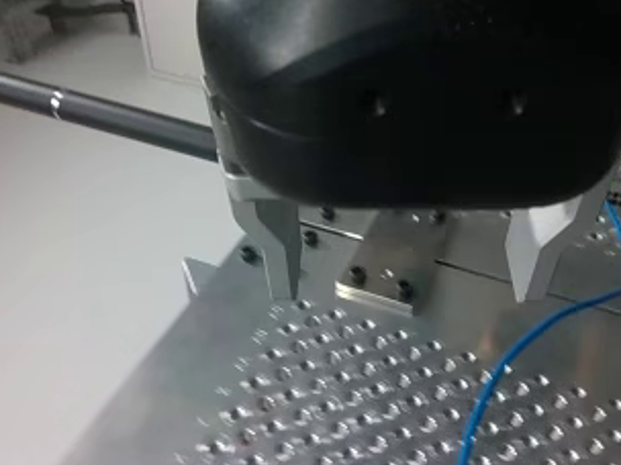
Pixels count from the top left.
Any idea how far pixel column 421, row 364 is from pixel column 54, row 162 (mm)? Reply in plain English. Pixel column 421, row 364 and pixel column 54, row 162 sit about 1533mm from each other.
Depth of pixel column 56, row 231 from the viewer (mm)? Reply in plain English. Pixel column 56, row 231 lies at roughly 1466mm from the camera.
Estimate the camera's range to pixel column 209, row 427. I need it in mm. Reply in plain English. Relative to the camera, pixel column 209, row 427 sits at a depth of 304mm.
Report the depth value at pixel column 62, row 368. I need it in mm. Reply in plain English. Pixel column 62, row 368 sits 1189mm from the camera.
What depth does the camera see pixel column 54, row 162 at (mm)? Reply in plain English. From the lens, pixel column 54, row 162 is about 1666mm away.
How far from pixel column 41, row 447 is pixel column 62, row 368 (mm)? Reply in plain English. In the real scene, pixel column 62, row 368 and pixel column 41, row 447 are separated by 162mm, point to point.
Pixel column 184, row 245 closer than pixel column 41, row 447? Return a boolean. false
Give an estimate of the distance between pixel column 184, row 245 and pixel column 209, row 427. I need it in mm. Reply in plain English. Taking depth into account, pixel column 184, row 245 and pixel column 209, row 427 are 1156mm apart.
